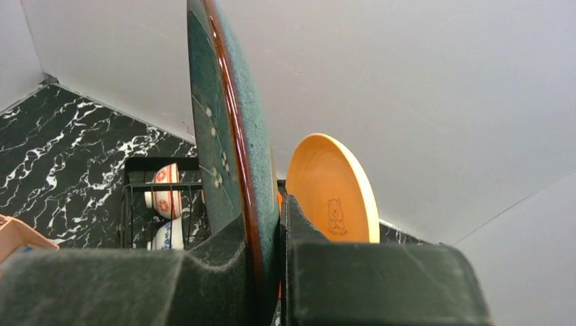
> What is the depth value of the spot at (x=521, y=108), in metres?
Approximately 0.555 metres
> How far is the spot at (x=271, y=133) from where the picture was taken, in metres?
Approximately 0.713 metres
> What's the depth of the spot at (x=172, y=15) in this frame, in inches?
Approximately 22.2 inches
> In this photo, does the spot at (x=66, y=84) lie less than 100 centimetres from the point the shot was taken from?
Yes
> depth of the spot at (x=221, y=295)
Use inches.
Approximately 2.0 inches
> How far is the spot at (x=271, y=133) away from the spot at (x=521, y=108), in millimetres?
Approximately 511 millimetres
